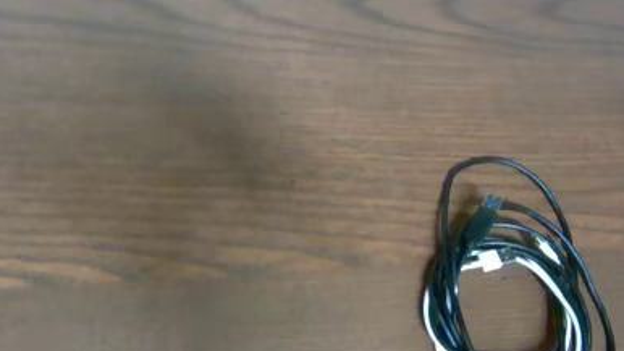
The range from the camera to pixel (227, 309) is thirty-six centimetres.
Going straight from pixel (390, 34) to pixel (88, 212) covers thirty centimetres.
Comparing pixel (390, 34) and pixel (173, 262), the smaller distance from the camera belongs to pixel (173, 262).
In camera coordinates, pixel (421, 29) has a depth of fifty centimetres.
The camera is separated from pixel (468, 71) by forty-nine centimetres.
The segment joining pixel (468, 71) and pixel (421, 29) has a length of six centimetres.
